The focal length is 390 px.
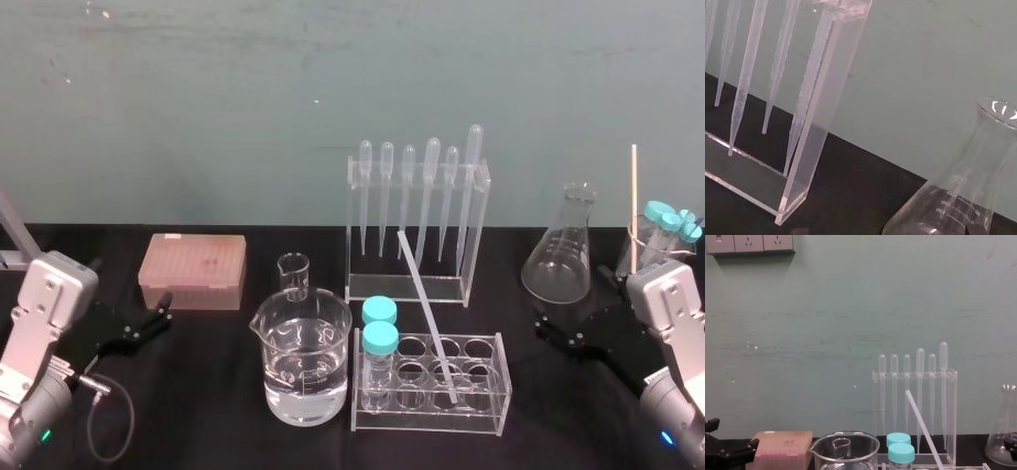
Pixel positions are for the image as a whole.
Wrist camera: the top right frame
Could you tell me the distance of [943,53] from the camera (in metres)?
0.638

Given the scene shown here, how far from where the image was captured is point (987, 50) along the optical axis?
61.3 centimetres

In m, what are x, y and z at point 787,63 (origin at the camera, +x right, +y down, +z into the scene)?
(-0.141, -0.103, 0.742)

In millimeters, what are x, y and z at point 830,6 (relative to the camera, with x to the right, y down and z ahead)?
(-20, -73, 251)

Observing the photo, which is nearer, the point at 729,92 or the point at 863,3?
the point at 863,3

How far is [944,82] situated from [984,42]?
0.094m

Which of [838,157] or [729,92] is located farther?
[729,92]

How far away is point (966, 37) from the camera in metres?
0.617

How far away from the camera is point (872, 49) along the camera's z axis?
67.9cm

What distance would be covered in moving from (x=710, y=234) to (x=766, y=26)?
0.495m

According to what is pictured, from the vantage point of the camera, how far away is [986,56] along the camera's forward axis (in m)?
0.616

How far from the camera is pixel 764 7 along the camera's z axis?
265 millimetres

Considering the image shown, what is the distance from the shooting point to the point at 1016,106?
24.71 inches

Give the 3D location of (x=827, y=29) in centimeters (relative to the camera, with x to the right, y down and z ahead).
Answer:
(-2.3, -6.0, 26.0)

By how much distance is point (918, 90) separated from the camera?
67.6 centimetres

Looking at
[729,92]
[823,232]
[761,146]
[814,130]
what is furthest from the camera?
[729,92]

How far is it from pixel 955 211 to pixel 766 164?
0.178 meters

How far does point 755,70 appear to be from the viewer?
2.315 ft

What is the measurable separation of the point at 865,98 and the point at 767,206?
422 mm

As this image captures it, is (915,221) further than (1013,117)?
Yes

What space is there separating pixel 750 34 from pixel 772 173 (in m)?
0.137

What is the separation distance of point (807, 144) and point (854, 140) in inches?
18.59

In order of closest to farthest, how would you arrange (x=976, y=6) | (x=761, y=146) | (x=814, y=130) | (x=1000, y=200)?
(x=814, y=130), (x=761, y=146), (x=976, y=6), (x=1000, y=200)
